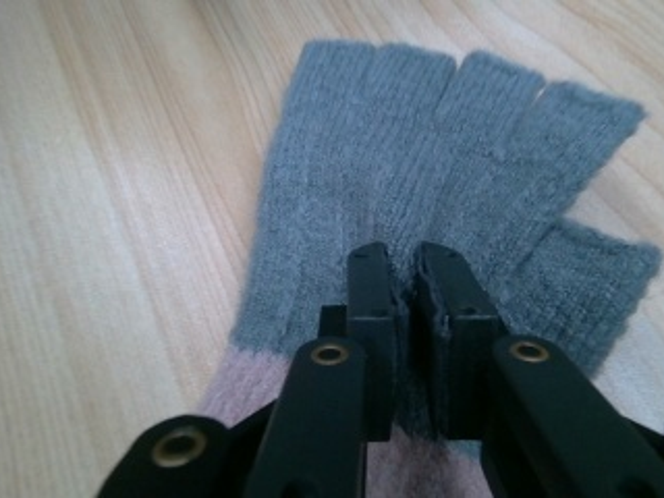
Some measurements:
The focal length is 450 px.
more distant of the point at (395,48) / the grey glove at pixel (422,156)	The point at (395,48).
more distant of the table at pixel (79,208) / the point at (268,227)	The table at pixel (79,208).
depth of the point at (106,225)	14.7 centimeters.
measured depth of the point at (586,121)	12.6 centimeters.
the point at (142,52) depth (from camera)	16.4 centimeters.
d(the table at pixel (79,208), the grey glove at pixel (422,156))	11.0 centimeters.
